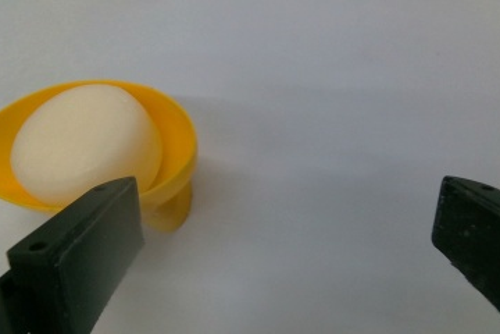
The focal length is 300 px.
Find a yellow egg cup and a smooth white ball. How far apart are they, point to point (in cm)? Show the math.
Yellow egg cup: pixel (167, 114), depth ≈ 15.8 cm
Smooth white ball: pixel (88, 142), depth ≈ 13.8 cm
Gap across the image ≈ 3.4 cm
Depth gap = 15.8 − 13.8 = 2.0 cm
Straight-line distance = √(gap across the image² + depth gap²) = √(3.4² + 2.0²) = 3.9 cm
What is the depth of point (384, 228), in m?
0.161
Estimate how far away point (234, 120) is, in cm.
21.0
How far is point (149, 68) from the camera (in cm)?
24.9
